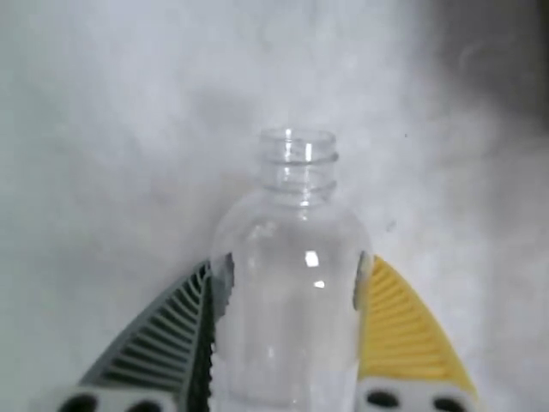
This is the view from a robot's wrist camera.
Range to point (27, 218) (mm)? Leave out the unit.
Answer:
144
Give the depth of point (503, 390) relative to the camera. Measure in mm. Leave out the unit.
Answer:
140
Point (444, 240) — depth (mm)? Leave out the unit.
Answer:
132
Which is farther out, point (493, 21) or point (482, 372)?
Answer:
point (482, 372)
